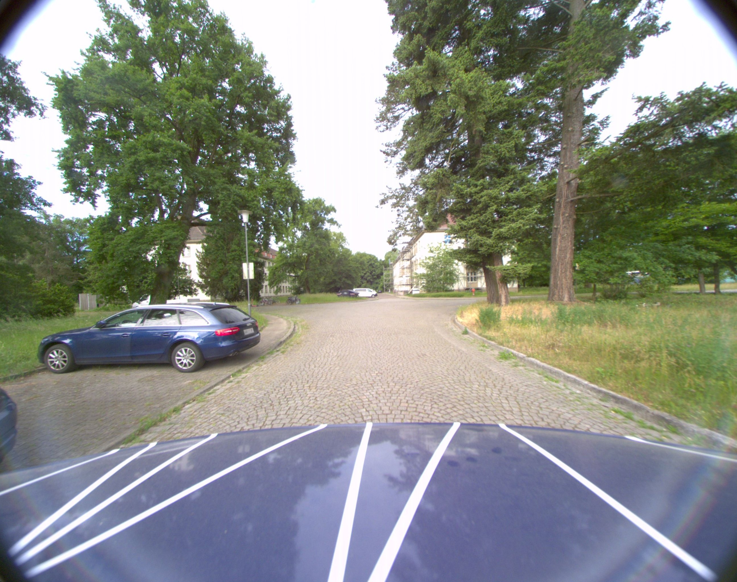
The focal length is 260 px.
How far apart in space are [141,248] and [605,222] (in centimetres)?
2662

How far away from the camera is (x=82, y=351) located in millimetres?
5422

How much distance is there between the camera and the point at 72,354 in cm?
545

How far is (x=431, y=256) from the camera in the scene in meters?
47.4

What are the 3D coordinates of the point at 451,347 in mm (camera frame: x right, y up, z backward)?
(2349, -1547, -7433)

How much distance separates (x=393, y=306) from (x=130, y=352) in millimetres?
19754

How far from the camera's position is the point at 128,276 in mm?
17760

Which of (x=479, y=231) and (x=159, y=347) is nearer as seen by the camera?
(x=159, y=347)

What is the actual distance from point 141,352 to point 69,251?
9272 centimetres

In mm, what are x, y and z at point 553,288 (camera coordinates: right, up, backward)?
(8898, 269, -12561)

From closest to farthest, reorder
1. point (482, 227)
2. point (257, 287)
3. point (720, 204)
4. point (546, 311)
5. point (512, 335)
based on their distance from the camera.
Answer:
1. point (512, 335)
2. point (546, 311)
3. point (482, 227)
4. point (720, 204)
5. point (257, 287)

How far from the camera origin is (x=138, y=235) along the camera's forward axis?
57.1ft

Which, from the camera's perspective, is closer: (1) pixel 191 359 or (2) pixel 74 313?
(1) pixel 191 359

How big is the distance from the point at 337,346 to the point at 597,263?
12.5 m

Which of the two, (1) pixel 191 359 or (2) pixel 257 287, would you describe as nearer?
(1) pixel 191 359

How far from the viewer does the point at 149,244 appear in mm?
17172

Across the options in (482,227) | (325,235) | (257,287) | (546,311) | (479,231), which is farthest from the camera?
(325,235)

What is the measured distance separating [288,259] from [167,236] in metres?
36.4

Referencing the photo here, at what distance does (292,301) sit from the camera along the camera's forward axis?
34622mm

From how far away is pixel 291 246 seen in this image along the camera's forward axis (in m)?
53.9

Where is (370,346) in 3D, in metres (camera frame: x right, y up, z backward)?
(0.01, -1.59, -7.84)

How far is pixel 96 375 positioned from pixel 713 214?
91.7 ft

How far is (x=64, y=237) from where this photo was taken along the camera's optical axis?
197 ft
